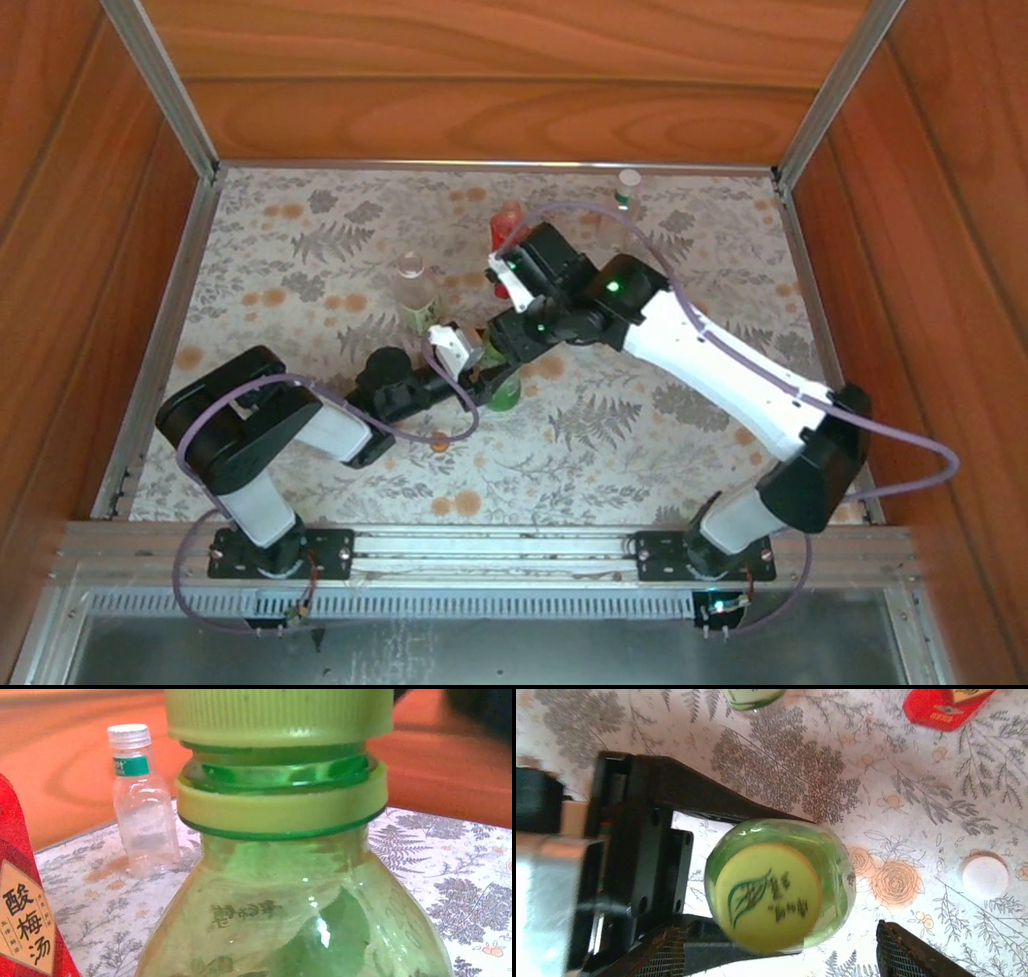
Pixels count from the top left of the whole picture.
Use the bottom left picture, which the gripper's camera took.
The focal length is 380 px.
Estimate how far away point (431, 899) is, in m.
0.392
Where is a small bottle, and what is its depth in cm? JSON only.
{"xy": [143, 820], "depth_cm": 40.8}
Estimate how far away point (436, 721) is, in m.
0.592
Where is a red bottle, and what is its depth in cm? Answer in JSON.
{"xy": [20, 950], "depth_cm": 20.1}
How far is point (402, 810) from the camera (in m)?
0.622
